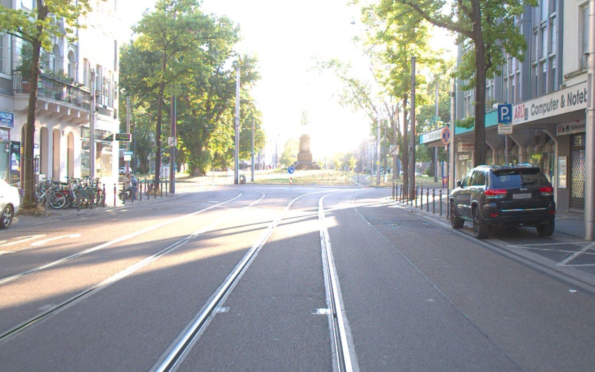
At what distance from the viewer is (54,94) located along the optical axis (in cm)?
3510

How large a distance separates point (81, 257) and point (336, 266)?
451 cm

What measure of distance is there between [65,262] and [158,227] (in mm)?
6701

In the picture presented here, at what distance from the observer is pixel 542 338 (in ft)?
20.9

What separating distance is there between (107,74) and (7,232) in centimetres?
2751

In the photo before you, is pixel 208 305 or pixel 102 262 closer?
pixel 208 305

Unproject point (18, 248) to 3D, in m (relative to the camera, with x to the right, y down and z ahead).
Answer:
(-5.49, 1.18, 13.44)

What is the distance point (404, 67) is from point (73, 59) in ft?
62.2

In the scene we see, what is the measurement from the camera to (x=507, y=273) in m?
10.6

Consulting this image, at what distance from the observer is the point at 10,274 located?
10.0 m

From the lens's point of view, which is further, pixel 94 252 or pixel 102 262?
pixel 94 252

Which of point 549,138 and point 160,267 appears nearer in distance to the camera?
point 160,267

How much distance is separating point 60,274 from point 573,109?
1582 cm

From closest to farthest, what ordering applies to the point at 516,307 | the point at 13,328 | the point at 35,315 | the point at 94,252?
1. the point at 13,328
2. the point at 35,315
3. the point at 516,307
4. the point at 94,252

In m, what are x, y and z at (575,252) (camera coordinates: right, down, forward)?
(5.67, 1.28, 13.44)

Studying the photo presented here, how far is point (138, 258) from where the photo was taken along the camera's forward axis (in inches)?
469

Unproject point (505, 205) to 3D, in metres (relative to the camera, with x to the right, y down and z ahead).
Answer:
(5.06, 0.45, 16.07)

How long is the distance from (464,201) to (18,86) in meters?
21.2

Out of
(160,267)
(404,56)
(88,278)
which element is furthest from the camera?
(404,56)

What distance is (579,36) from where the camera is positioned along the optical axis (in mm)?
24121

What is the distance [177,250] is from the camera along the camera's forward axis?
42.6 feet

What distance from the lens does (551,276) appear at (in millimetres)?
10376

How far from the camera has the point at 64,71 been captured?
3583cm
